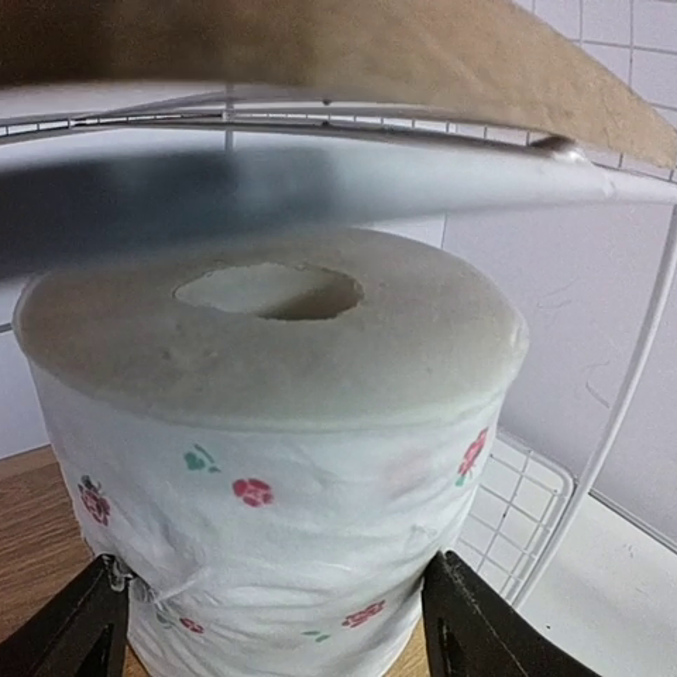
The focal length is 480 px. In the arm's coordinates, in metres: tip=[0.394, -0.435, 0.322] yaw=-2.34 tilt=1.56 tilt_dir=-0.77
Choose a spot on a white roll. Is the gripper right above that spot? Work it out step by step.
White roll: pixel (271, 412)
Going straight down, the gripper lands at: (276, 578)
Offset right in the image ≈ -0.004 m
Offset up in the image ≈ -0.008 m, ignoring height (the point only appears above the landing spot because of the viewpoint)
Image right, in the arm's axes = (cos(yaw), sin(yaw)) = (cos(-2.34), sin(-2.34)) = (-0.696, -0.718)
Image up, in the arm's axes = (-sin(yaw), cos(yaw)) = (0.718, -0.696)
Move = offset right × image right + offset up × image up = -0.004 × (-0.696, -0.718) + (-0.008) × (0.718, -0.696) = (-0.003, 0.008) m
Target = tip + move = (0.394, -0.435) + (-0.003, 0.008) = (0.391, -0.427) m
Distance to move = √((-0.003)² + 0.008²) = 0.009 m
Lined up (within 0.02 m)? 0.009 < 0.02, so yes
